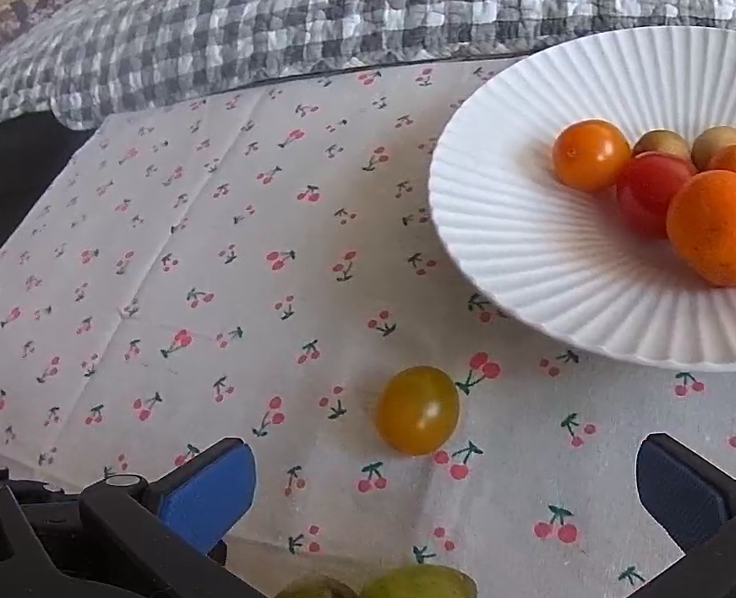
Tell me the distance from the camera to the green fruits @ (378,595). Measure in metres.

0.171 m

